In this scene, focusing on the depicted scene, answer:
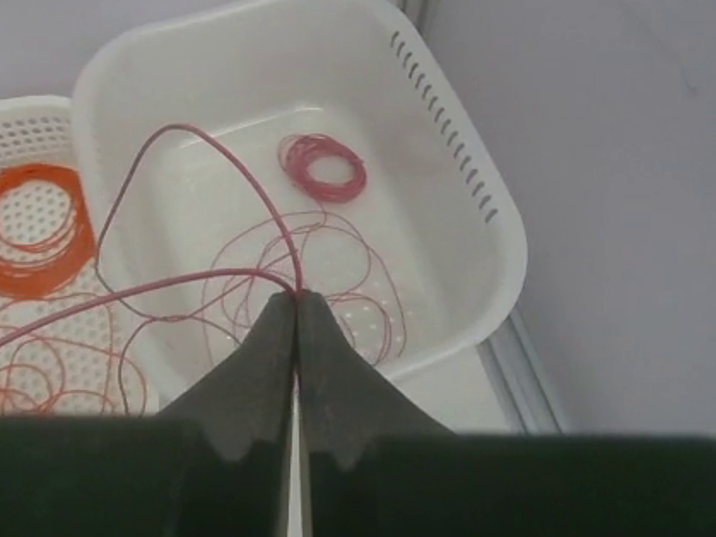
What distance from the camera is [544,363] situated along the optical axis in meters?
0.613

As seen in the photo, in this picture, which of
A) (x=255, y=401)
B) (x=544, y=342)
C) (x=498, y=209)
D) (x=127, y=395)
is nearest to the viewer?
(x=255, y=401)

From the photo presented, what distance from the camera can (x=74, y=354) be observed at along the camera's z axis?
0.572 m

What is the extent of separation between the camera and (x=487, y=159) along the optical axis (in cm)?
51.7

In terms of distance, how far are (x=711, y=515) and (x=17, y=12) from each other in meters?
0.608

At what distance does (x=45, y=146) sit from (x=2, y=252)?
110mm

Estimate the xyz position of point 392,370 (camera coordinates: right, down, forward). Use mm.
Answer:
(22, 68, 456)

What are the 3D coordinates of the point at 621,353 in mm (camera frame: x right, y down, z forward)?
(194, 62, 517)

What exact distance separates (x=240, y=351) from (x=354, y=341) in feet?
1.645

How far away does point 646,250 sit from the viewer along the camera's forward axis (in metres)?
0.457

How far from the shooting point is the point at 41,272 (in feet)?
1.953

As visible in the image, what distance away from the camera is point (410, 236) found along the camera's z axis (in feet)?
2.078

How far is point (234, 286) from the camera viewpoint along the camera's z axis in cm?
61.1

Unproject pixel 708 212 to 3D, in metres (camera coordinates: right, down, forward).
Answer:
(0.199, -0.032, 0.396)

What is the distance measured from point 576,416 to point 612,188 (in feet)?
0.713

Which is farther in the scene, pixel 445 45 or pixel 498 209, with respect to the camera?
pixel 445 45

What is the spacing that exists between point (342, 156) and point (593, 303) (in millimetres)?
278

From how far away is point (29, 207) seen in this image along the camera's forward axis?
62.2cm

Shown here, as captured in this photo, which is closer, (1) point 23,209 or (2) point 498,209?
(2) point 498,209

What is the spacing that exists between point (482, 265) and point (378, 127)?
206 mm

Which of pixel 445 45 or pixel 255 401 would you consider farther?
pixel 445 45

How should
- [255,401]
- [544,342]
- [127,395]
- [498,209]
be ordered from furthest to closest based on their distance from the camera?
[544,342], [127,395], [498,209], [255,401]

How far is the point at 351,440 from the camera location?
0.072 metres
